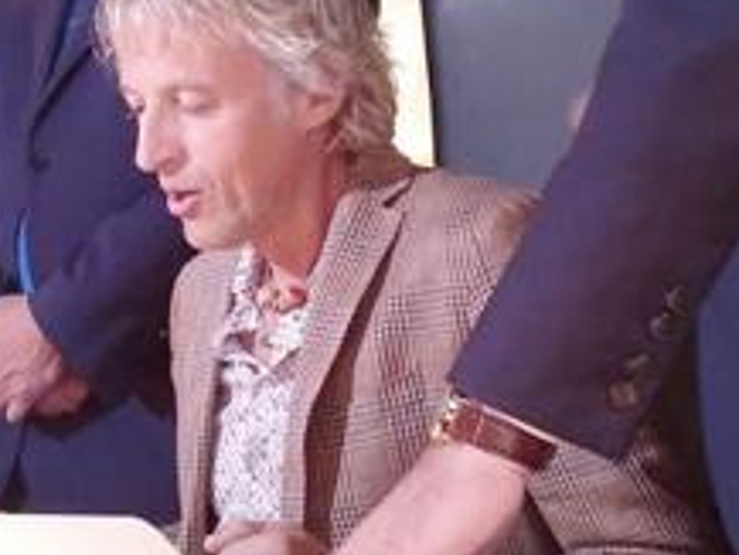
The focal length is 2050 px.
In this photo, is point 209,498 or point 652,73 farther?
point 209,498

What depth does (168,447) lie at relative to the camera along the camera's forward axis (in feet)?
7.59

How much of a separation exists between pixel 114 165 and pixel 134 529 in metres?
1.23

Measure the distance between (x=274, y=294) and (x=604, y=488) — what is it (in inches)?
16.8

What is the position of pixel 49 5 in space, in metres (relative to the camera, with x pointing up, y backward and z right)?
(0.34, -2.50, -0.39)

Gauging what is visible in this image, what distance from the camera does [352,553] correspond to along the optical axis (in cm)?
104

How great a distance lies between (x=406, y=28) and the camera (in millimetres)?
4211

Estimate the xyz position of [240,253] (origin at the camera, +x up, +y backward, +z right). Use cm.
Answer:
(2, -201, -13)

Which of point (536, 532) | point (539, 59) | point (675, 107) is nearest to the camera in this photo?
point (675, 107)

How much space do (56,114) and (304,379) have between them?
82cm

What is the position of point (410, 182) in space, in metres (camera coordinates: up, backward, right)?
(0.09, -1.90, 0.04)

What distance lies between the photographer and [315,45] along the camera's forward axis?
6.32 ft

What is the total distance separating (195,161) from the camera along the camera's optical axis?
74.6 inches

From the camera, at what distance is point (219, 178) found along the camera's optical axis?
189 cm

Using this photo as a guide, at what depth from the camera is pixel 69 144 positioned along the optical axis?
2.44 meters

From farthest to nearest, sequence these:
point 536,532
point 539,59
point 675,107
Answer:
point 539,59 → point 536,532 → point 675,107

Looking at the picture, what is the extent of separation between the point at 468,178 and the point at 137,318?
521 millimetres

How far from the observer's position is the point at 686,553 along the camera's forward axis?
164 centimetres

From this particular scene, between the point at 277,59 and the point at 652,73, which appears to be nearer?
the point at 652,73

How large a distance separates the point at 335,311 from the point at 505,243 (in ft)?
0.52

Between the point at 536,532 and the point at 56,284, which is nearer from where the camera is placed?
the point at 536,532

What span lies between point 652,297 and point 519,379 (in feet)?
0.26

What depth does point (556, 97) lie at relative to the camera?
2073 millimetres
